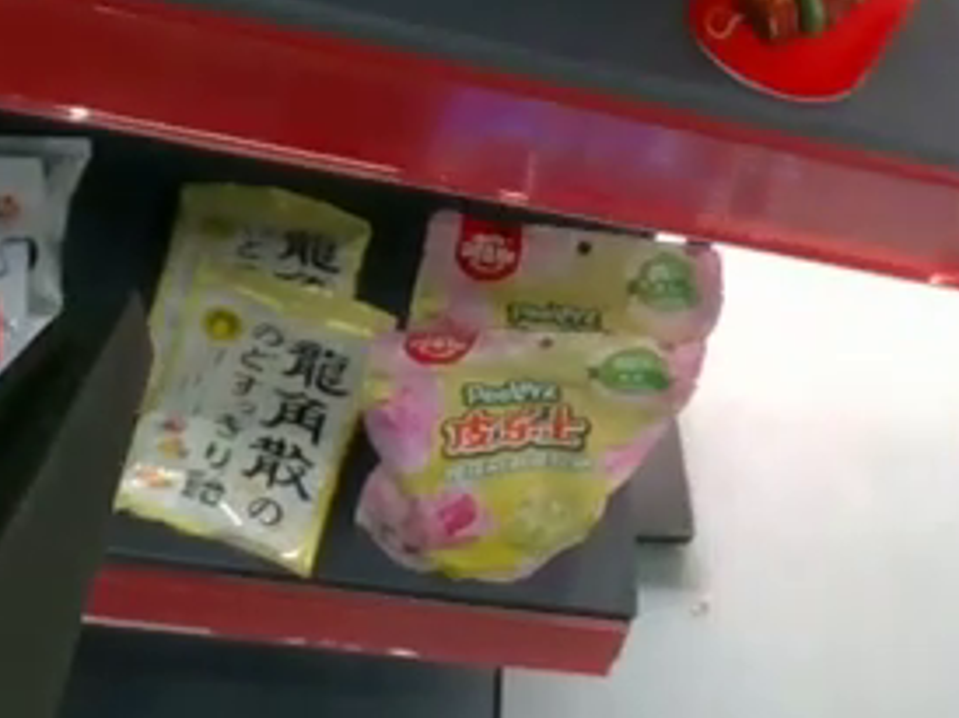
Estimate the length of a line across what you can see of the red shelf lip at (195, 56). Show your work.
Physical size ≈ 4.0 cm
Edge pixels: (179, 142), (205, 11)
Size in the image = √((205 - 179)² + (142 - 11)²) = 134 px
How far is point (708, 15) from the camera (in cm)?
37.2
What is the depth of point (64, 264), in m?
0.764
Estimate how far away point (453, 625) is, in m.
0.714
